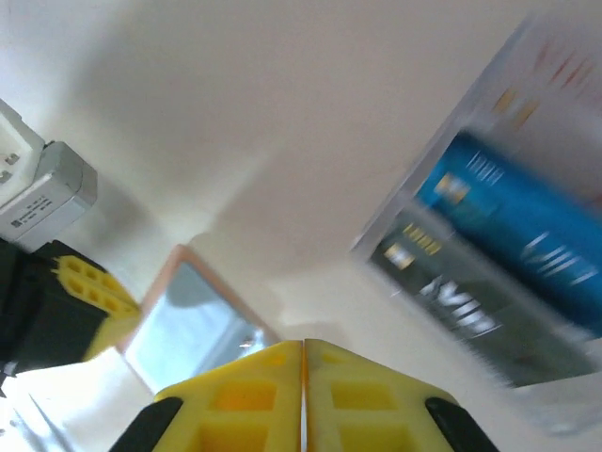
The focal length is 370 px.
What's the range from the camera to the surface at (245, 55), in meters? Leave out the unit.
0.221

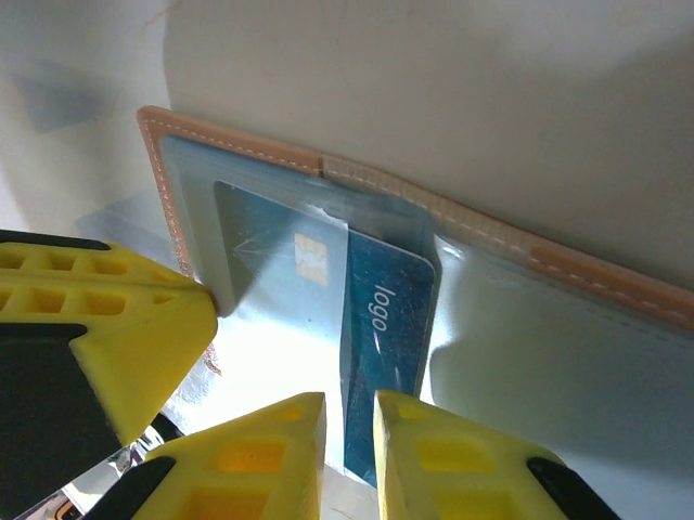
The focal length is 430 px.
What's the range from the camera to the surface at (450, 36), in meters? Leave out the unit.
0.061

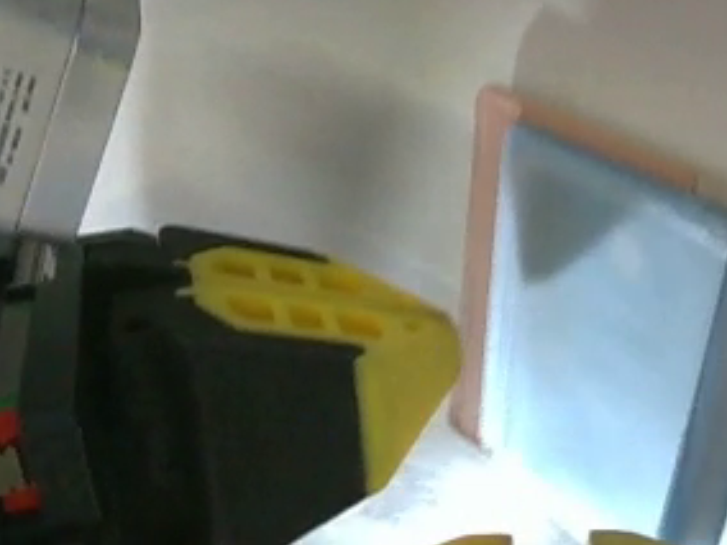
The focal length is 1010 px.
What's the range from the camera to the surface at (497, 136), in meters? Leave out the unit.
0.235

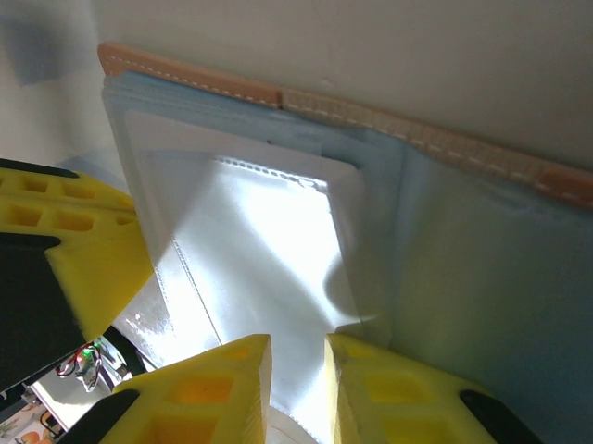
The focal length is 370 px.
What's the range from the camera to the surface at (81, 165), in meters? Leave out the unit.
0.159

